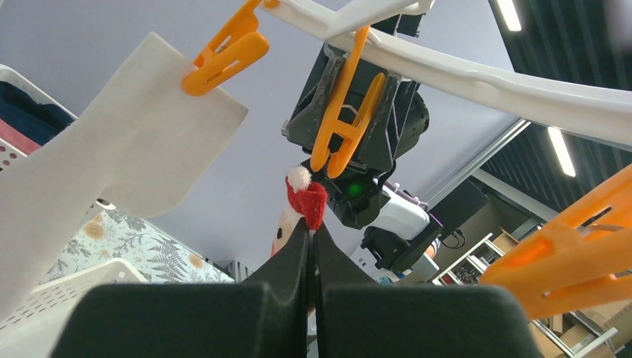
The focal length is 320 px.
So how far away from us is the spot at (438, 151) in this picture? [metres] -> 0.954 metres from the camera.
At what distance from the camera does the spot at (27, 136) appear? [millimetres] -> Close to 539 millimetres.
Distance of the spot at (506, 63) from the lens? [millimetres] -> I'd estimate 888 millimetres.
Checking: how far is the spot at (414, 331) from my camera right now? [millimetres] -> 31 millimetres from the camera.
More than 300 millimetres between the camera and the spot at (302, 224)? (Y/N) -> N
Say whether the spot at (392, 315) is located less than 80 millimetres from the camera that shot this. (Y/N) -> Y
